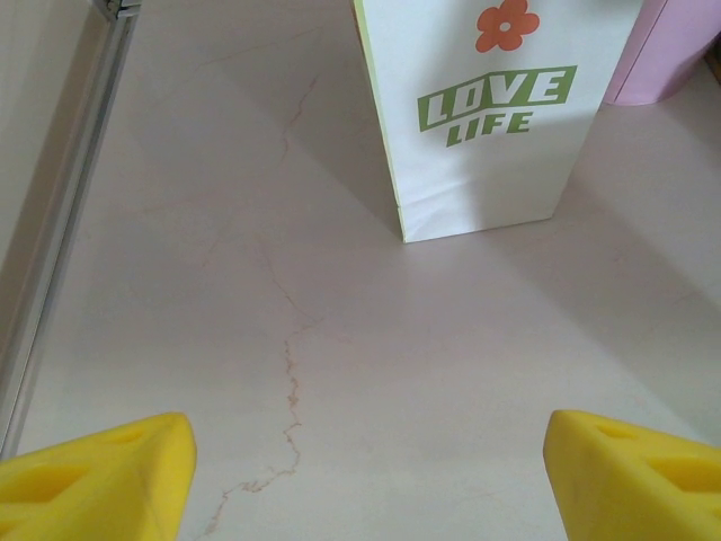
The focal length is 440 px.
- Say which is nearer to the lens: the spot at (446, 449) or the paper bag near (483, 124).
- The paper bag near (483, 124).
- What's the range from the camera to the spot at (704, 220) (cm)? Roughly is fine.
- Approximately 30 cm.
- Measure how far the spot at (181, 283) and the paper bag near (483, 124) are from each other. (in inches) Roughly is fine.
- Approximately 10 in.
